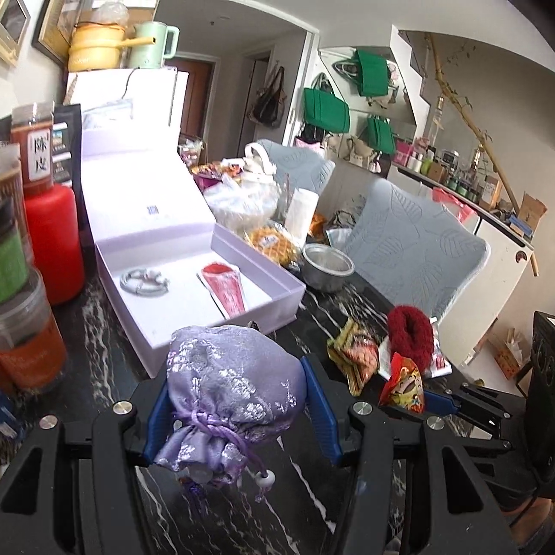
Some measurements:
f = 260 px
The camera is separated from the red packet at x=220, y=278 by 40.6 cm.
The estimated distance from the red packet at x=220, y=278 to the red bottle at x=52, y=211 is 26.3 cm.
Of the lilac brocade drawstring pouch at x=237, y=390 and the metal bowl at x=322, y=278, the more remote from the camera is the metal bowl.
